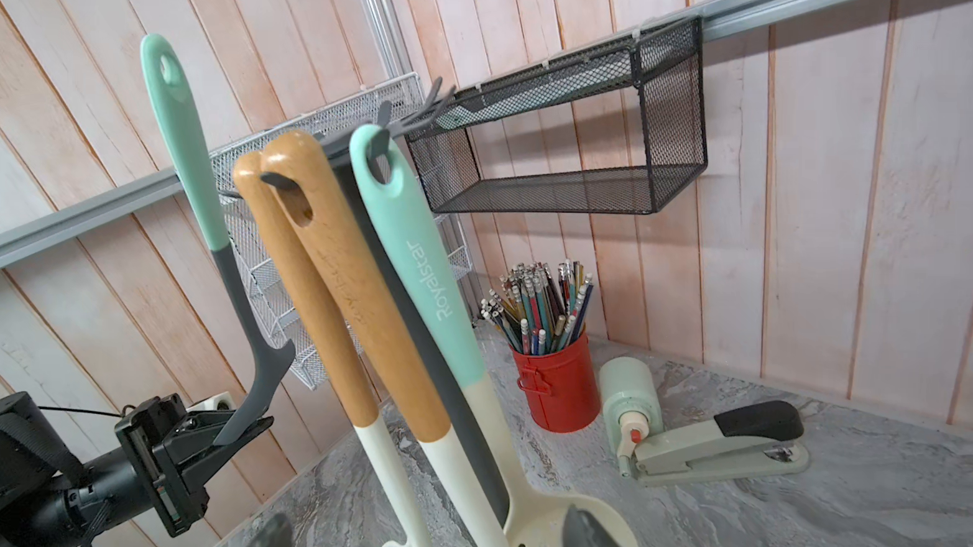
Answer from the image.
For my depth test, please say which of the mint-handled skimmer at column 397, row 206 and the stapler at column 741, row 445 is the farther object.
Answer: The stapler.
The handle at column 310, row 196 — how wide is it in reality? A rough figure will do.
Answer: About 0.02 metres.
Could you estimate how far the handle at column 310, row 196 is from the camera? A rough figure will do.
Answer: About 0.14 metres.
